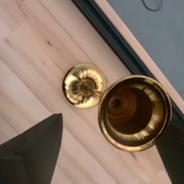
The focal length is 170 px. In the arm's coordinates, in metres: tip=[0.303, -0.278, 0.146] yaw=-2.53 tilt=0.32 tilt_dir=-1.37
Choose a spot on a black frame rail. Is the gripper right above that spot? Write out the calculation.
Black frame rail: at (122, 48)
Spot straight below the gripper: (109, 118)
Gap right in the picture ≈ 0.050 m
Gap up in the picture ≈ 0.070 m
Picture right, in the arm's axes = (cos(yaw), sin(yaw)) = (cos(-2.53), sin(-2.53)) = (-0.819, -0.574)
Picture up, in the arm's axes = (-sin(yaw), cos(yaw)) = (0.574, -0.819)
Move = gap right · picture right + gap up · picture up = 0.050 · (-0.819, -0.574) + 0.070 · (0.574, -0.819) = (-0.001, -0.086) m
New position = tip + move = (0.303, -0.278) + (-0.001, -0.086) = (0.302, -0.364) m
Distance to move = √((-0.001)² + (-0.086)²) = 0.086 m
Lined up (within 0.02 m)? 0.086 ≥ 0.02, so no
